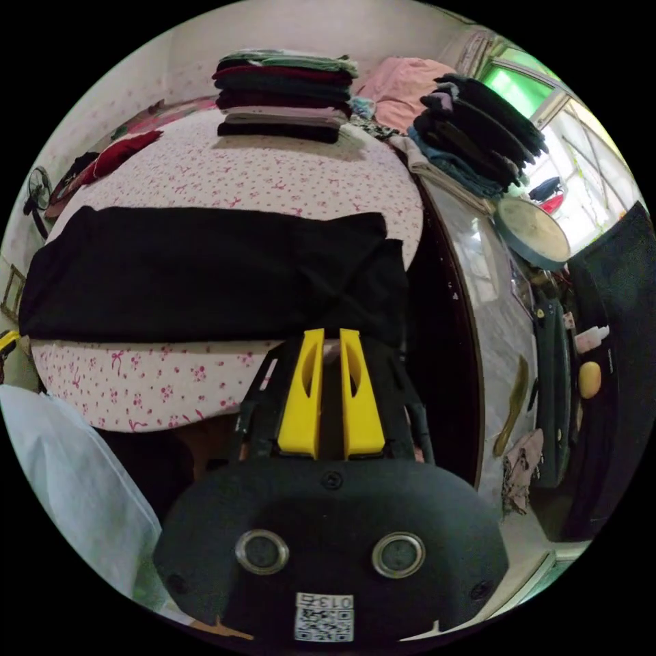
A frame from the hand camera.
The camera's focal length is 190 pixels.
(1) Could you figure out which of pixel <354, 161> and pixel <219, 345> is farther away? Tell me briefly.
Solution: Farther: pixel <354, 161>
(2) I'd like to know which is nearer the camera: pixel <489, 316> or pixel <309, 324>. Tell me briefly.
Solution: Pixel <309, 324>, it seems.
(3) Depth-wise, which is further back, pixel <419, 480> or pixel <206, 282>? Tell me briefly.
Solution: Pixel <206, 282> lies farther out.
(4) Pixel <206, 282> from pixel <354, 161>, distance? Tell me briefly.
Solution: Straight line: 20.5 inches.
(5) Find the depth of pixel <359, 202>. Tell me briefly.
Solution: 13.7 inches from the camera.
(6) How far off is pixel <309, 324> from pixel <219, 345>? Tell me briefly.
Solution: Best guess: 4.6 inches.
